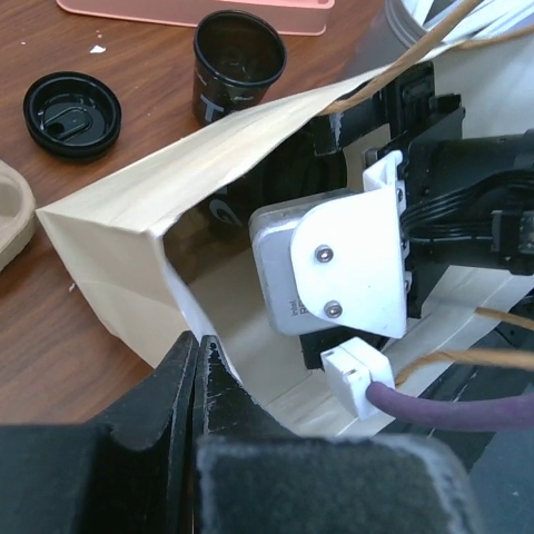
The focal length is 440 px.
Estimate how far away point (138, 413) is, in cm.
8.0
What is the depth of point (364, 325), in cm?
14.2
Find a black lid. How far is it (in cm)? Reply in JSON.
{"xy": [72, 111], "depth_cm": 42.8}
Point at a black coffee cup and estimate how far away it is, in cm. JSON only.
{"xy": [240, 52], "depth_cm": 44.5}
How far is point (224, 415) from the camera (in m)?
0.08
